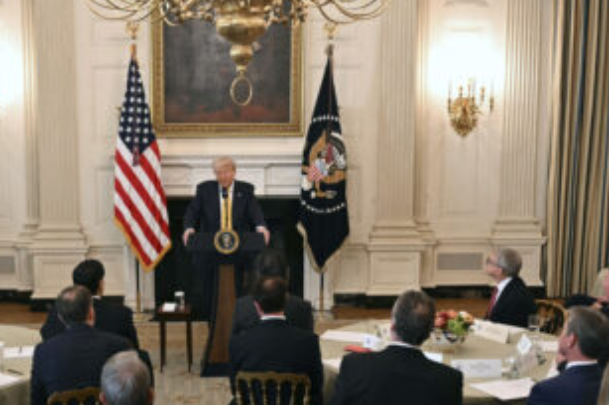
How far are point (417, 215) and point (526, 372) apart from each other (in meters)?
4.40

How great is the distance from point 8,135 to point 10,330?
11.9 ft

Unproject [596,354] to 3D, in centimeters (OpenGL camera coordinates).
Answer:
(122, -64, -357)

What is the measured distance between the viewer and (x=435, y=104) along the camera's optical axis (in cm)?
868

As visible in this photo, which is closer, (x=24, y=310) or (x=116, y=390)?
(x=116, y=390)

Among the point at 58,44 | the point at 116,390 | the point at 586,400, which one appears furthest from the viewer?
the point at 58,44

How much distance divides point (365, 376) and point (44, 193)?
5.37 metres

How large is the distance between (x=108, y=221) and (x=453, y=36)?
13.3ft

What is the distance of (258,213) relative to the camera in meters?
7.10

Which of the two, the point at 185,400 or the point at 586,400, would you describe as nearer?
the point at 586,400

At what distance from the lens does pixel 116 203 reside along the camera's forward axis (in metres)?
7.77

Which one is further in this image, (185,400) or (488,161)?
(488,161)

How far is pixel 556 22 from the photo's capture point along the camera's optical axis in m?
8.71

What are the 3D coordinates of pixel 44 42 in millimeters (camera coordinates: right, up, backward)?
(-2591, 1595, -7895)

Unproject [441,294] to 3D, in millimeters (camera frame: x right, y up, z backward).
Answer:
(1474, -1004, -9045)

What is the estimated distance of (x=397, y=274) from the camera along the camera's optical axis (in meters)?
8.60

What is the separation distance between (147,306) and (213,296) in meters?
1.89

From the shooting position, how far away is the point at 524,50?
28.6 ft

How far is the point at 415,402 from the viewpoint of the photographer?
361cm

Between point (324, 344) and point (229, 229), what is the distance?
2183 millimetres

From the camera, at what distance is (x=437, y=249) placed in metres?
8.90

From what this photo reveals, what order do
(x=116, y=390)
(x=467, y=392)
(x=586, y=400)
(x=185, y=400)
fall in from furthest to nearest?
1. (x=185, y=400)
2. (x=467, y=392)
3. (x=586, y=400)
4. (x=116, y=390)

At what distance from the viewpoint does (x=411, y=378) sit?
11.9 ft
